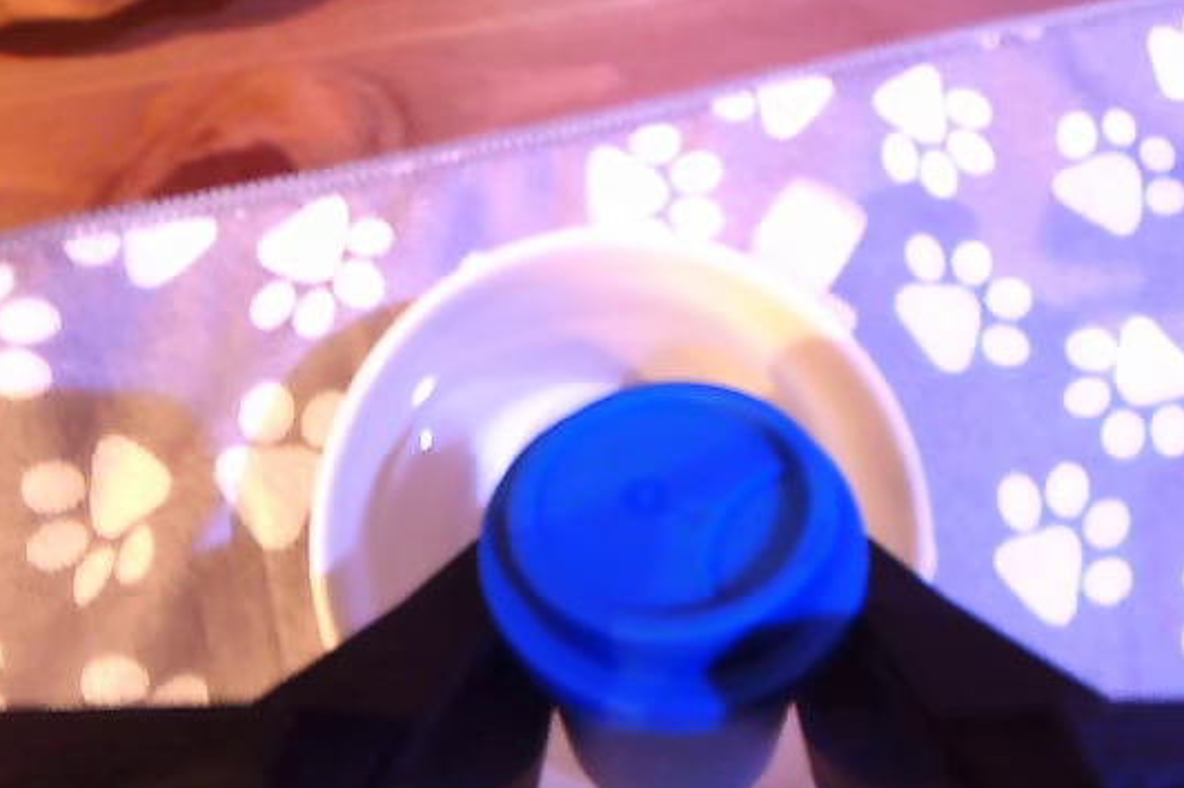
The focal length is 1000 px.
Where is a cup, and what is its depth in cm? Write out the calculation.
Location: (671, 553)
Opposite edges: (584, 410), (778, 730)
Apparent span = √((778 - 584)² + (730 - 410)²) = 374 px
True span ≈ 3.4 cm
Depth = focal length × true span / apparent span = 1000 × 3.4 / 374 = 9.1 cm
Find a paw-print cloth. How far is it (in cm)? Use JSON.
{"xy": [1060, 219], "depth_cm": 23.2}
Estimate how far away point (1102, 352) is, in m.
0.224
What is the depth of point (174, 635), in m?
0.190
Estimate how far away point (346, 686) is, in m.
0.079
